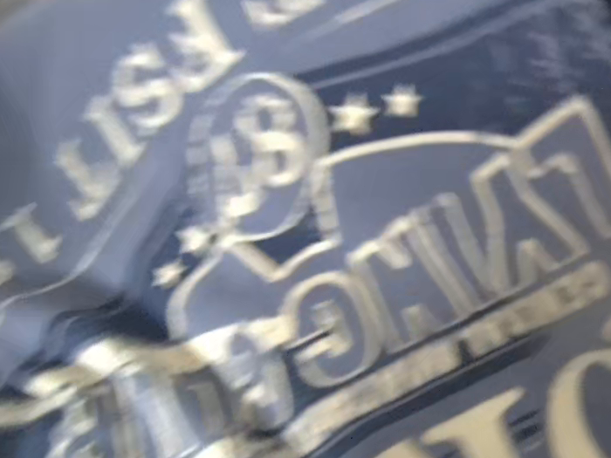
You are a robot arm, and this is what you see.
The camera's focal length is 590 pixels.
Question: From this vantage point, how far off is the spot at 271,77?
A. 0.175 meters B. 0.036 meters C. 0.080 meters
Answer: A.

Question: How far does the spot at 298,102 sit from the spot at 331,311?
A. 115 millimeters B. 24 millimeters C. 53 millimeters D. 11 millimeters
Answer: C.

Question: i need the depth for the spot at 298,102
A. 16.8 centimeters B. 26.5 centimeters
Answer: A.

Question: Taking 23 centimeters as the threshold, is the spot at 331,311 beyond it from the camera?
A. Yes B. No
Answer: B.

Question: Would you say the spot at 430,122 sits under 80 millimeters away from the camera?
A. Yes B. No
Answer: B.

